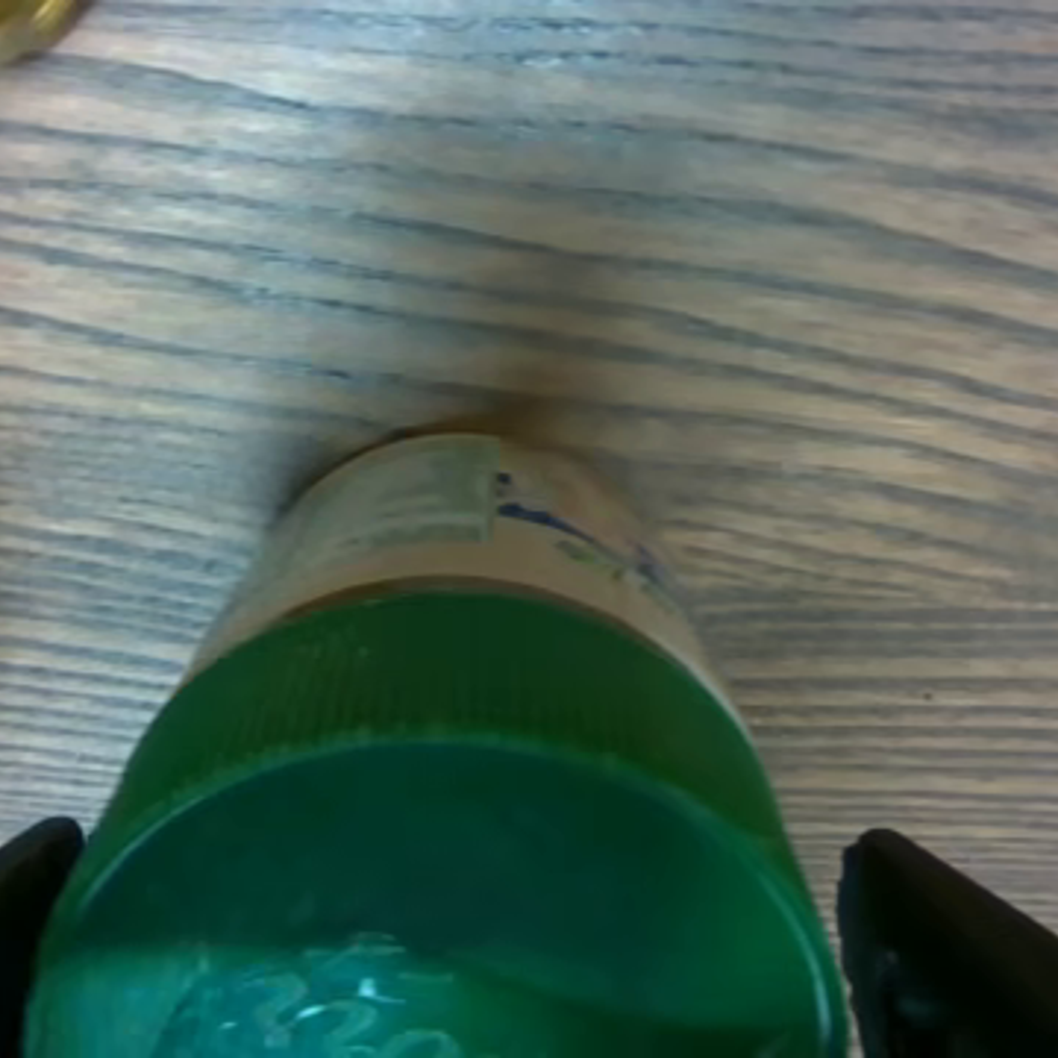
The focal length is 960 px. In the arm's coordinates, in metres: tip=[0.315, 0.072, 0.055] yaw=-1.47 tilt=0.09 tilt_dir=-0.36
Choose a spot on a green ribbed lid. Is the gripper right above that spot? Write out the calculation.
Green ribbed lid: at (436, 856)
Going straight down, the gripper lands at: (489, 874)
Gap right in the picture ≈ -0.005 m
Gap up in the picture ≈ 0.017 m
Picture right, in the arm's axes = (cos(yaw), sin(yaw)) = (cos(-1.47), sin(-1.47)) = (0.101, -0.995)
Picture up, in the arm's axes = (-sin(yaw), cos(yaw)) = (0.995, 0.101)
Move = gap right * picture right + gap up * picture up = -0.005 * (0.101, -0.995) + 0.017 * (0.995, 0.101) = (0.016, 0.007) m
Target = tip + move = (0.315, 0.072) + (0.016, 0.007) = (0.331, 0.079) m
Distance to move = sqrt(0.016^2 + 0.007^2) = 0.017 m
Lined up (within 0.02 m)? 0.017 < 0.02, so yes
